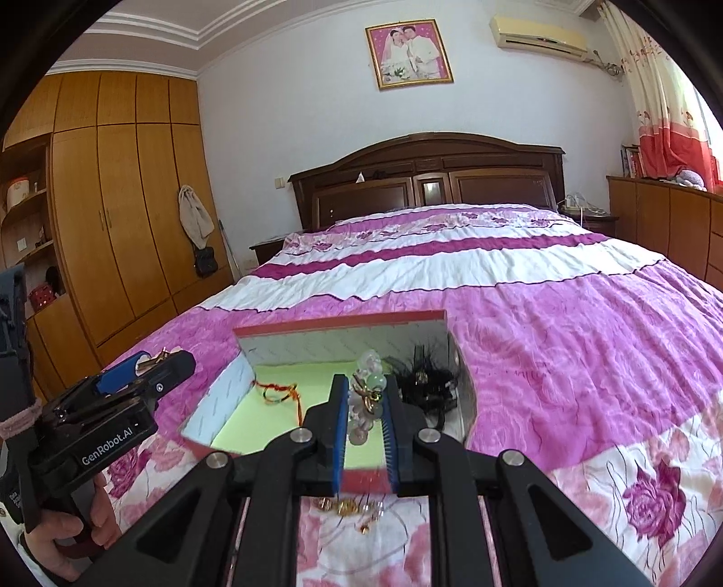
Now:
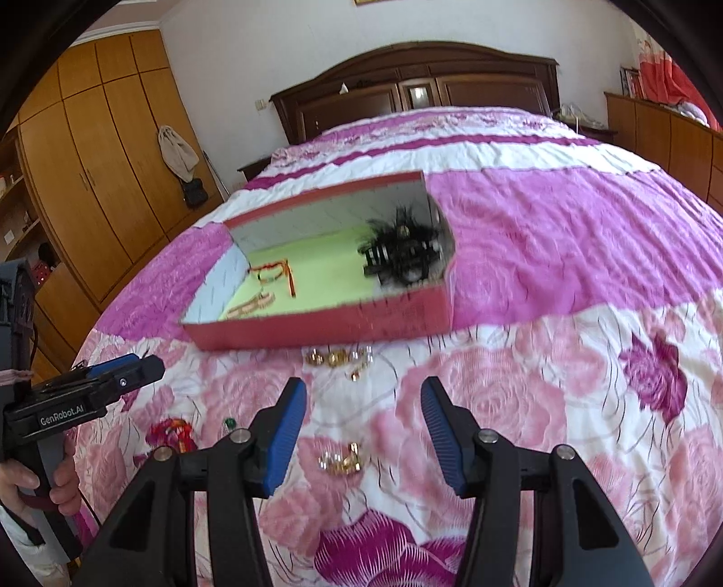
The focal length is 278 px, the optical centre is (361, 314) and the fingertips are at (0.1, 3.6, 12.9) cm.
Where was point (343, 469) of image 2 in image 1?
out of view
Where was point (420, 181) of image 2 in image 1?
[442, 320]
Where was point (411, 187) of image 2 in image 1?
[432, 326]
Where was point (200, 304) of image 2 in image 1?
[202, 414]
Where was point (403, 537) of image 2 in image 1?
out of view
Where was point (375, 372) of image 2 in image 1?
[385, 527]
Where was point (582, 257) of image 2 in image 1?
[595, 392]
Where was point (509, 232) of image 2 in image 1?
[526, 370]
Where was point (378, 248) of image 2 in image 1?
[394, 389]
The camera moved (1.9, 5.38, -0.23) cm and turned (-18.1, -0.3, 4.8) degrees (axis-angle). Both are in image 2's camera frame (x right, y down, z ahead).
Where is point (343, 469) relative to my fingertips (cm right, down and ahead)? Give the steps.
Match in image 1: out of view, so can't triangulate
Estimated depth ≈ 15.2 cm
Right of the camera ≈ -1.2 cm
Down from the camera ≈ 9.5 cm
From the fingertips = (right, down, depth) - fingertips = (-1.2, 9.5, 15.2) - (0.1, 3.6, 12.9) = (-1.3, 5.9, 2.3) cm
Would the fingertips close on that exact spot? no
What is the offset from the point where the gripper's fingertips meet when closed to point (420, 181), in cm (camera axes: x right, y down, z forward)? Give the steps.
Match in image 1: (442, 320)
Lens distortion: too large to triangulate
Estimated depth ≈ 26.3 cm
Right of the camera ≈ 6.1 cm
Down from the camera ≈ -13.9 cm
From the fingertips = (right, down, depth) - fingertips = (6.1, -13.9, 26.3) - (0.1, 3.6, 12.9) = (6.0, -17.5, 13.4) cm
Would the fingertips close on that exact spot? no
